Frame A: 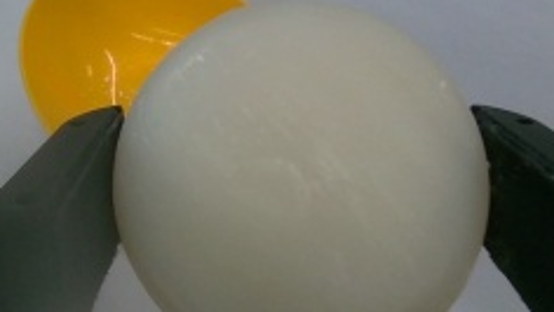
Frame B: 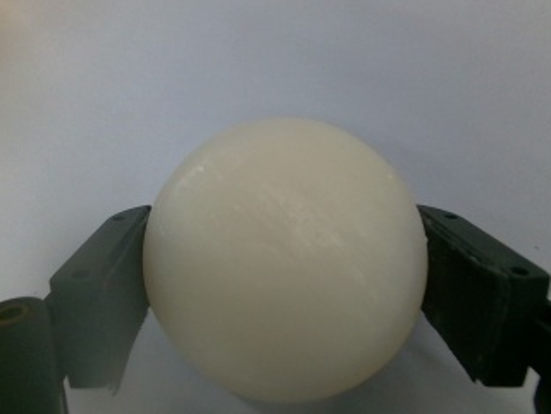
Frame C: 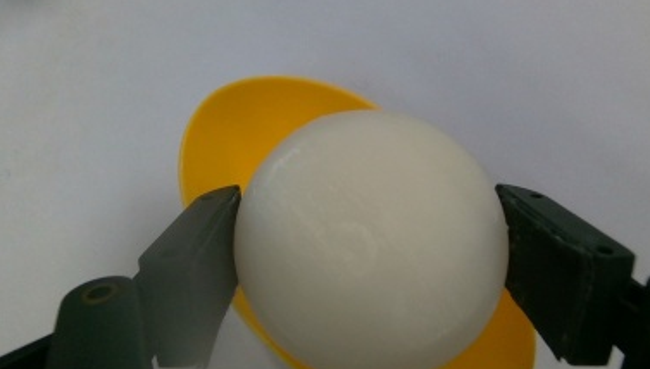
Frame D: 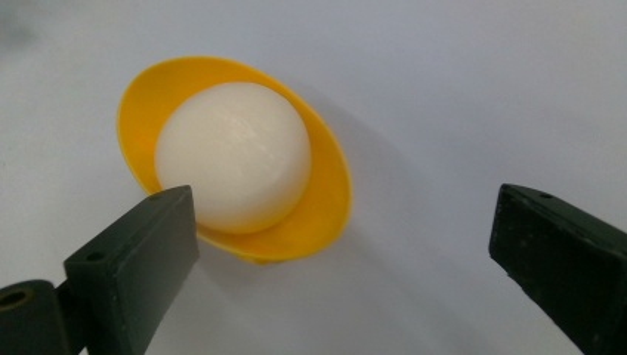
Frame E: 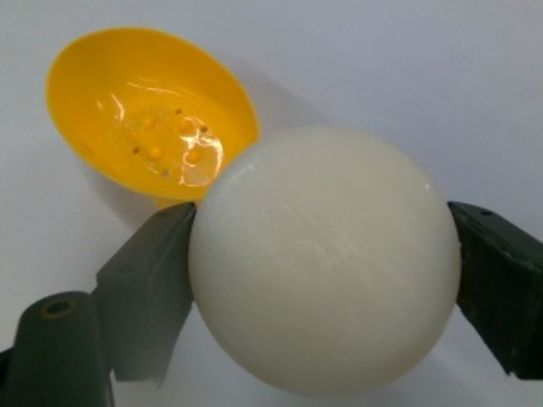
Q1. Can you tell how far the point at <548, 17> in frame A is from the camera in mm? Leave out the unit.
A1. 215

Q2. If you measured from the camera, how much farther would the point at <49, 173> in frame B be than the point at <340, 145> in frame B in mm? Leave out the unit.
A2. 43

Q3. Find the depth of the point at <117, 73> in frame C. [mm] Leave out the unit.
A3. 207

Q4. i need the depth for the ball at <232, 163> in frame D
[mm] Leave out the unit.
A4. 130

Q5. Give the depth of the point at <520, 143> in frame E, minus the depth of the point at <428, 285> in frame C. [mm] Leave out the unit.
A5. 121

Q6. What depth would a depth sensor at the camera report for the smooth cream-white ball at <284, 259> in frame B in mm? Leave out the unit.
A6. 73

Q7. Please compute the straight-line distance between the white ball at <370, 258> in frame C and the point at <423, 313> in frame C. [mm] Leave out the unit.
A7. 15

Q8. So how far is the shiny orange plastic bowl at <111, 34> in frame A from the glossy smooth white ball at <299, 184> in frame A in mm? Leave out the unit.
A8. 140

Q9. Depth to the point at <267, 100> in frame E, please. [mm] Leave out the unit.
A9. 232

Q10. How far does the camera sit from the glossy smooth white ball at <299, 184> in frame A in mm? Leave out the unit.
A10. 76

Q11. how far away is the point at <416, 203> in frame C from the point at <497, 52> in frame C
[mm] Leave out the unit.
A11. 150

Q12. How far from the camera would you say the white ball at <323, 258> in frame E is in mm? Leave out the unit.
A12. 75

